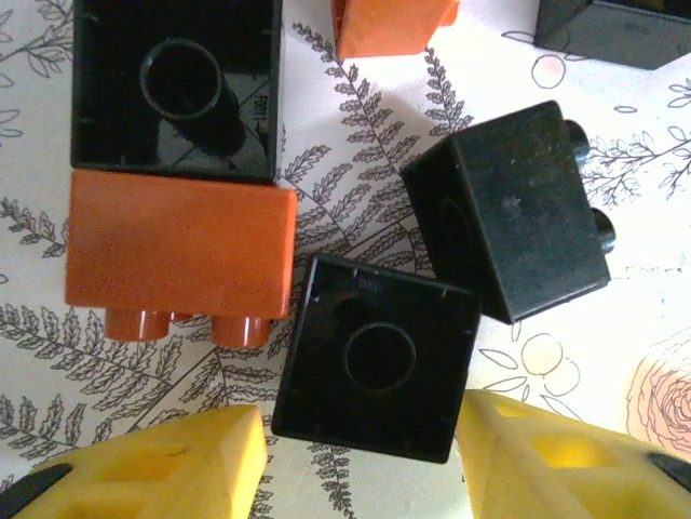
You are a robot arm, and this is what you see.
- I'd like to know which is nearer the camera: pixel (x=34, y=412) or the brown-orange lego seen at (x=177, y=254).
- The brown-orange lego seen at (x=177, y=254).
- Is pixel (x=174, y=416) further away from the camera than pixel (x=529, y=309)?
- Yes.
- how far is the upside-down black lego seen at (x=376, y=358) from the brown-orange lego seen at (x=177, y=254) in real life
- Approx. 3.7 centimeters.
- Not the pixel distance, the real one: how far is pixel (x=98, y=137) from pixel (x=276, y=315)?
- Approx. 4.1 centimeters.
